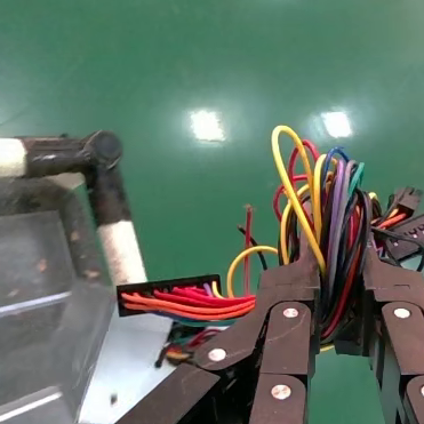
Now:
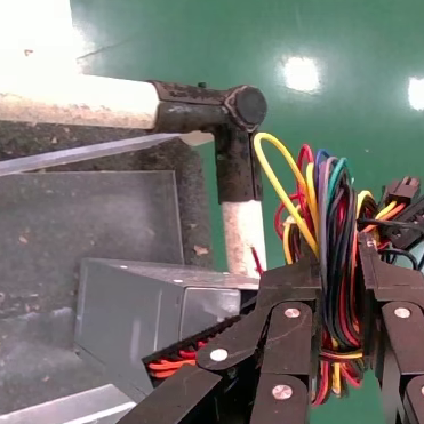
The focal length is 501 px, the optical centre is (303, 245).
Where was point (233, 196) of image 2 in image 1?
[104, 220]
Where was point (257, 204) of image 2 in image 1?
[128, 224]
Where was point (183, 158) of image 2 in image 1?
[63, 199]
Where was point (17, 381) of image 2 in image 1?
out of view
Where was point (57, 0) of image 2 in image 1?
out of view
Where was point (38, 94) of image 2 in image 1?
out of view
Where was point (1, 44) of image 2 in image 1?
out of view
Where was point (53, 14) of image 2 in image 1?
out of view
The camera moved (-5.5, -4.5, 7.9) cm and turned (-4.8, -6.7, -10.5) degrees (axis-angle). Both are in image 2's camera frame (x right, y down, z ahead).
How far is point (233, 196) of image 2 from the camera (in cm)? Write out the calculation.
In image 1: (104, 220)
Lens distortion: small
Without the rotation = (104, 220) rotated by (4.8, 6.7, 10.5) degrees = (178, 150)
Shift in x = 178 - 233 = -55 px
Pixels from centre = 178 - 303 = -125 px
Depth = (focal length × move right - pixels from centre × move ahead) / shift = (501 × (-5.5) - (-125) × 7.9) / (-55) = (-2755.5 - (-987.5)) / (-55) = -1768 / (-55) = 32.1 cm
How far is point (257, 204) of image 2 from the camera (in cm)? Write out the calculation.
In image 1: (128, 224)
Lens distortion: small
Without the rotation = (128, 224) rotated by (4.8, 6.7, 10.5) degrees = (200, 158)
Shift in x = 200 - 257 = -57 px
Pixels from centre = 200 - 303 = -103 px
Depth = (focal length × move right - pixels from centre × move ahead) / shift = (501 × (-5.5) - (-103) × 7.9) / (-57) = (-2755.5 - (-813.7)) / (-57) = -1941.8 / (-57) = 34.1 cm
